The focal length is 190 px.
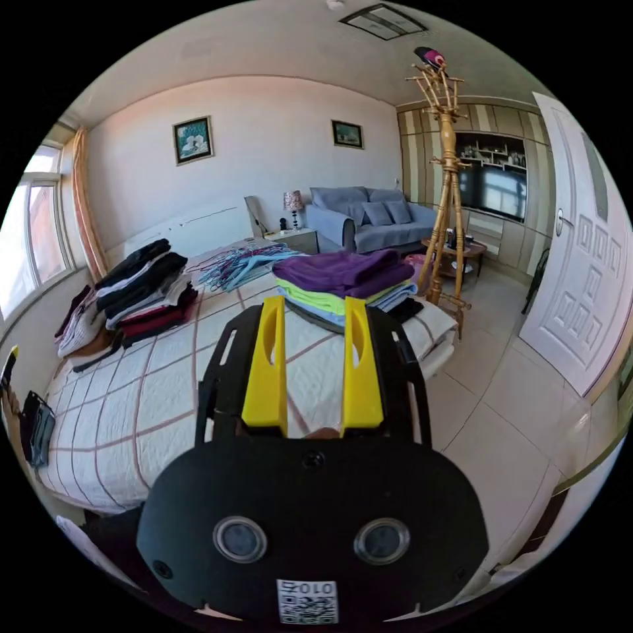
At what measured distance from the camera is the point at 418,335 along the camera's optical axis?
0.389m

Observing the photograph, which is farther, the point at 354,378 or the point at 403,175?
the point at 403,175

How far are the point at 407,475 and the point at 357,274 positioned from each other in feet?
1.125

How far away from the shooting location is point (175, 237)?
1.510 metres

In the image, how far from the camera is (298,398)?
0.986 ft

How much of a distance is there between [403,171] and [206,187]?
3.062m

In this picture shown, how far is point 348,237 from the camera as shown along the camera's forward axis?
1619 mm

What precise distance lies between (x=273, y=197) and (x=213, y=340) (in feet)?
6.837

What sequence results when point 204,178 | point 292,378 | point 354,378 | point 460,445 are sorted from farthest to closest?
point 204,178, point 460,445, point 292,378, point 354,378

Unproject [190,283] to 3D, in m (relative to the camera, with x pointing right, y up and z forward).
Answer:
(-0.508, 0.164, 0.631)

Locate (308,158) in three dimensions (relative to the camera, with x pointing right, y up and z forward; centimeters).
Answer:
(-11.6, 204.5, 175.5)

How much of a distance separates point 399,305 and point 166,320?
0.720 metres

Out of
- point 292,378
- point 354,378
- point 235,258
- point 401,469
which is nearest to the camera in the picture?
point 401,469

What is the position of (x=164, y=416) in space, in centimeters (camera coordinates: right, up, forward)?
(-31.4, -18.8, 27.6)

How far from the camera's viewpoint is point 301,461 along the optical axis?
1.77 inches

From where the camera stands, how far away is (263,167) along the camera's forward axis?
1610 millimetres

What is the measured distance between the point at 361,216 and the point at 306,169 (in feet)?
3.014

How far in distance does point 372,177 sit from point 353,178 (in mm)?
387

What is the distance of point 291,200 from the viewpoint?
5.959 feet

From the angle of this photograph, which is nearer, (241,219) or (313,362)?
(313,362)

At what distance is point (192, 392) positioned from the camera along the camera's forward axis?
32.6 cm

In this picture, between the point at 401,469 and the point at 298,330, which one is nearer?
the point at 401,469

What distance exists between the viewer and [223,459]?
1.70 inches
